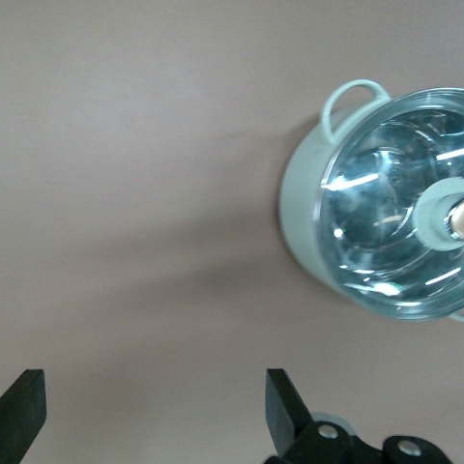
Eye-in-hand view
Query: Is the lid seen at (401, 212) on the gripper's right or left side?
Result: right
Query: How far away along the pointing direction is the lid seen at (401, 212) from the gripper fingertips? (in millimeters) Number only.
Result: 279
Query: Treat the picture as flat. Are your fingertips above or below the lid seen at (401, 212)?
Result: below
